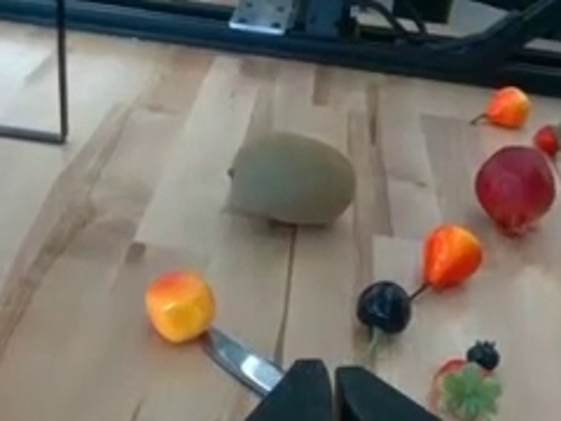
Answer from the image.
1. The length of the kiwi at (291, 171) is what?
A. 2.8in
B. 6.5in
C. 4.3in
A
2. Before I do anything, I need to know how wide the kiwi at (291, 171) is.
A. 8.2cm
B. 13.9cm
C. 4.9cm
C
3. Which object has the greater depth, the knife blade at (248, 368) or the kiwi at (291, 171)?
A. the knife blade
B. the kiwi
B
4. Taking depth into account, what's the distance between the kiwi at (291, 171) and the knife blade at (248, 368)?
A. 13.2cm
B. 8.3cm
A
